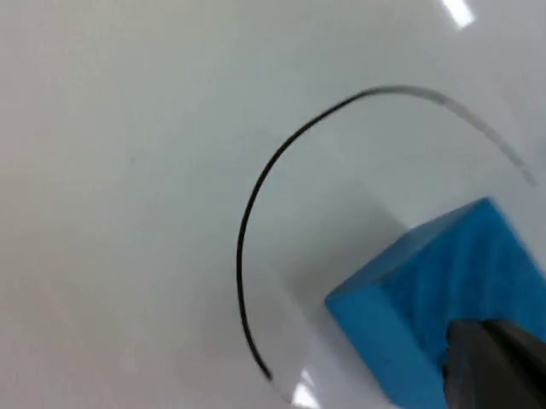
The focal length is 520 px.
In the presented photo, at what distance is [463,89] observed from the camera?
24.9 cm

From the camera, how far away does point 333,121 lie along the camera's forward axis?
9.03 inches

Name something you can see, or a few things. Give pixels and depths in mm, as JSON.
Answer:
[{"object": "blue cube", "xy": [426, 298], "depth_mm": 161}]

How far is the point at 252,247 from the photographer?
20.8 cm

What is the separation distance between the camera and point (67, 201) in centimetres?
19.6

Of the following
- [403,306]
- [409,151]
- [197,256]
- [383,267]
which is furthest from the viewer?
[409,151]

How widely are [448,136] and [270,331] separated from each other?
121mm

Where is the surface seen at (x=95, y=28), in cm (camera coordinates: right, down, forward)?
(-7.3, -7.5, 21.4)

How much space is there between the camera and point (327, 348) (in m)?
0.205

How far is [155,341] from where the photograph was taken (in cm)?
19.2

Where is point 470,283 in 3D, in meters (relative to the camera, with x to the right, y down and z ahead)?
(0.061, 0.022, 0.165)

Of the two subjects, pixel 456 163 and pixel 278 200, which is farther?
pixel 456 163

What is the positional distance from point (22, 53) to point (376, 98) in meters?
0.148

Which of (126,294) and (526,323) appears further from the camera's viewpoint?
(126,294)

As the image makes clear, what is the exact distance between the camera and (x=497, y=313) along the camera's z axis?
16.5 centimetres

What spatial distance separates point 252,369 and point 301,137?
97 millimetres

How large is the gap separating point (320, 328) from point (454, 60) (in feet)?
0.472

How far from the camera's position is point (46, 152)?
19.8 cm
